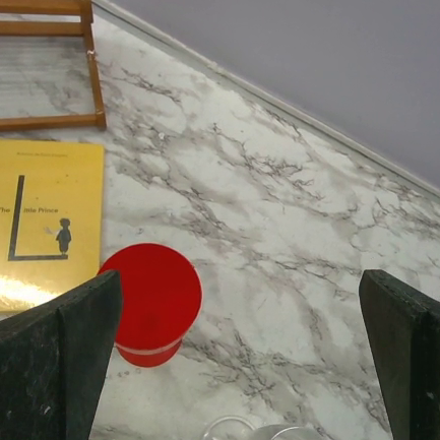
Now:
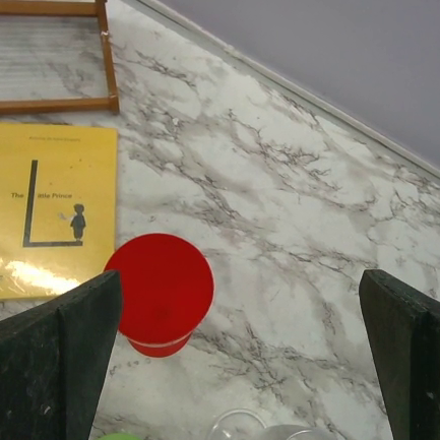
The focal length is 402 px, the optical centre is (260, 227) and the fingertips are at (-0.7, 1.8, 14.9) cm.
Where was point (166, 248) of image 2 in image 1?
[155, 257]
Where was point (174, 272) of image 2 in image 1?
[163, 281]
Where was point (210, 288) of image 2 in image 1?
[198, 296]
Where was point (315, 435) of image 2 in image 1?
[304, 432]
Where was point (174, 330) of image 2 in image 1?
[164, 337]
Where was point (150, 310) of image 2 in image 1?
[140, 318]
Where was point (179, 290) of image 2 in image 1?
[168, 297]
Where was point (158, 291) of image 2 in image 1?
[147, 299]
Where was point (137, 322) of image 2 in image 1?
[127, 330]
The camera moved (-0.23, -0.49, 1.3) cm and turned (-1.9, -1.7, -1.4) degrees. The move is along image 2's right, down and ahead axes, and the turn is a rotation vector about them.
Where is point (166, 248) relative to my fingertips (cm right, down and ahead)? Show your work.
In image 1: (155, 257)
Lens distortion: small
With the camera's turn undone = (155, 257) rotated by (1.9, 1.7, 1.4) degrees = (167, 241)
Disparity in y = 241 − 248 = -7 px, too small to triangulate
Depth by eye ≈ 30.8 cm
Right of the camera = (x − centre x) × depth / focal length = (166 − 260) × 30.8 / 402 = -7.2 cm
Down from the camera = (y − centre y) × depth / focal length = (248 − 227) × 30.8 / 402 = 1.6 cm
Offset = (right, down, depth) − fingertips = (-7.2, 1.6, 30.8) − (-0.7, 1.8, 14.9) = (-6.5, -0.2, 15.9) cm
Would the fingertips close on that exact spot? no
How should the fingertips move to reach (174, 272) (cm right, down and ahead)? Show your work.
In image 1: (163, 281)
Lens distortion: small
With the camera's turn undone = (163, 281) rotated by (1.9, 1.7, 1.4) degrees = (175, 265)
Disparity in y = 265 − 272 = -7 px, too small to triangulate
Depth by eye ≈ 30.2 cm
Right of the camera = (x − centre x) × depth / focal length = (174 − 260) × 30.2 / 402 = -6.5 cm
Down from the camera = (y − centre y) × depth / focal length = (272 − 227) × 30.2 / 402 = 3.4 cm
Offset = (right, down, depth) − fingertips = (-6.5, 3.4, 30.2) − (-0.7, 1.8, 14.9) = (-5.8, 1.6, 15.3) cm
Would the fingertips close on that exact spot? no
